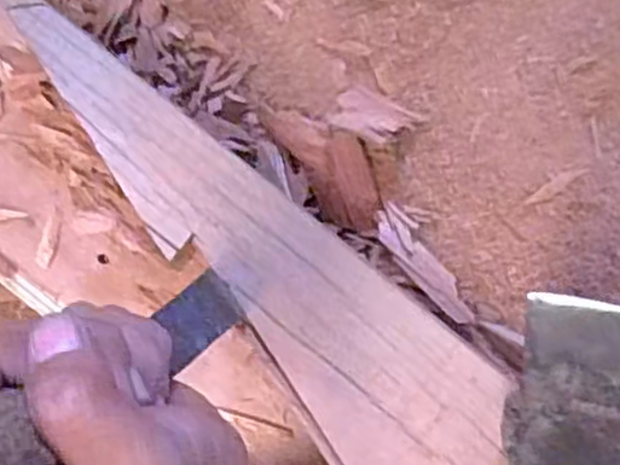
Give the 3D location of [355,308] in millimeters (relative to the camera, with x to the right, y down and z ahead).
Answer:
(23, 38, 408)

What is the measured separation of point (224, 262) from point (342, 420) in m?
0.099

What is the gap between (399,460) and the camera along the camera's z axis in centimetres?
40.8

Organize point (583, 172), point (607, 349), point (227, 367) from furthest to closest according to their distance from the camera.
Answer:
point (227, 367)
point (583, 172)
point (607, 349)

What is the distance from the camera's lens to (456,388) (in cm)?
40.4

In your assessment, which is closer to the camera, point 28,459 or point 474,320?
point 28,459

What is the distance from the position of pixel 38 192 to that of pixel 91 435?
1.076 ft

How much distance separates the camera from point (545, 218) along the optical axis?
440 millimetres

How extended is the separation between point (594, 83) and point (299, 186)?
6.82 inches

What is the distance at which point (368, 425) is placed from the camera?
0.408m

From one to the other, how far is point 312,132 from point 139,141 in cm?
10.6

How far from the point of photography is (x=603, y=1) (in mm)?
448

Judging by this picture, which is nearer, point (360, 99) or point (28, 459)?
point (28, 459)

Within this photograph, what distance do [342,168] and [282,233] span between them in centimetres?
7.4

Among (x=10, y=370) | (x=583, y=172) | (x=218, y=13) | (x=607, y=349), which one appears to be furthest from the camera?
(x=218, y=13)

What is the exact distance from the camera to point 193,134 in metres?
0.423

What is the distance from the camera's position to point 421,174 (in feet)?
1.541

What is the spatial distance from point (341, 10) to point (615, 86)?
0.523 ft

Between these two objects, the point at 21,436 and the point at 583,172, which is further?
the point at 583,172

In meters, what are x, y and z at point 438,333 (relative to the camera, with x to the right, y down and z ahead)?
(0.063, 0.050, 0.407)

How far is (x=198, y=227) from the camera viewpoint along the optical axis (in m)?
0.416

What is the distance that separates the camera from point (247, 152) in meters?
0.524

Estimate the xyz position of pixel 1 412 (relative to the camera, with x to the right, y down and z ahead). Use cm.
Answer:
(-7.7, 4.5, 20.1)
